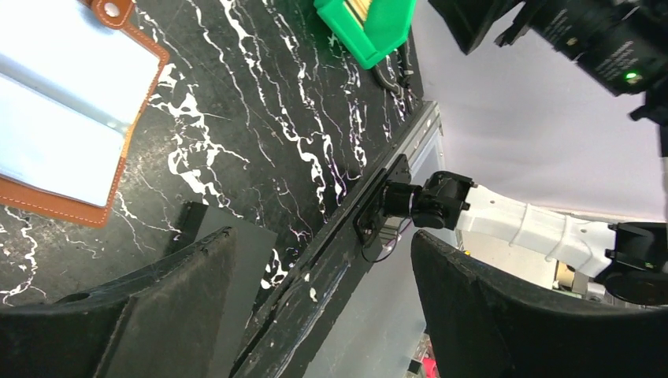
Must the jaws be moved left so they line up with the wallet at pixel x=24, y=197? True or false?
true
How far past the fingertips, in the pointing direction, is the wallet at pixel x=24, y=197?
It's 42 millimetres.
